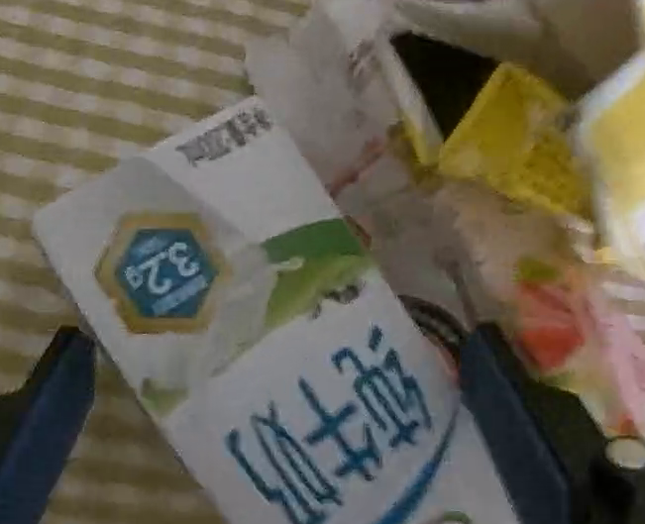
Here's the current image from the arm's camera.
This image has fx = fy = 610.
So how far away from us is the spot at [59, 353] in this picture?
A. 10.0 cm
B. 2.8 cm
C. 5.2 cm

A. 10.0 cm

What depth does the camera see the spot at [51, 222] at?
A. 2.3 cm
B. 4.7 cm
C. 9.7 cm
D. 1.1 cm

C. 9.7 cm

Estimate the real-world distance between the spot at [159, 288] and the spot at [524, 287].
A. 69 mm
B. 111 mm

A. 69 mm

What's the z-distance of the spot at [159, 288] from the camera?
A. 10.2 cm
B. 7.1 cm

A. 10.2 cm

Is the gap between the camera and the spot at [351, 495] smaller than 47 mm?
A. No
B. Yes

A. No

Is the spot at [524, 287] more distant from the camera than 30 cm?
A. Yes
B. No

B. No

